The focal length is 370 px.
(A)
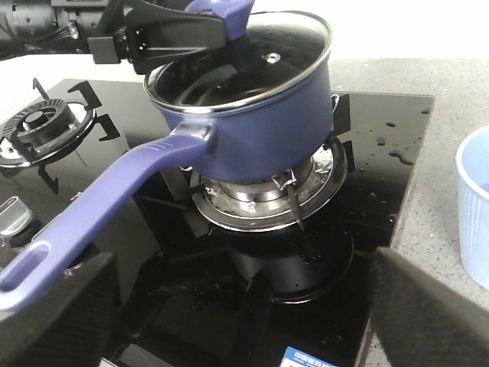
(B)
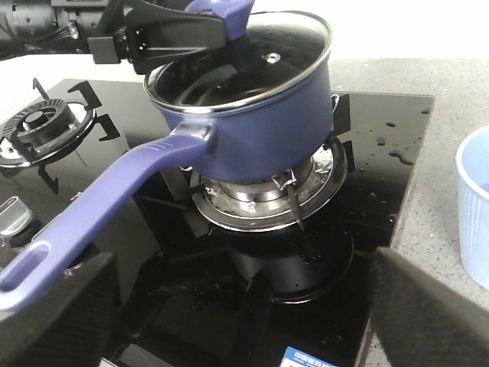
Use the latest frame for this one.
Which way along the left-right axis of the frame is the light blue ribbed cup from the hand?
right
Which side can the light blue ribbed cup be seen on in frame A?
right
